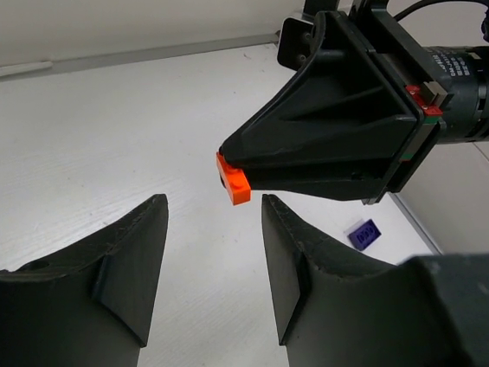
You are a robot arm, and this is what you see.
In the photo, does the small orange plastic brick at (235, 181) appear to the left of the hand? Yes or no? no
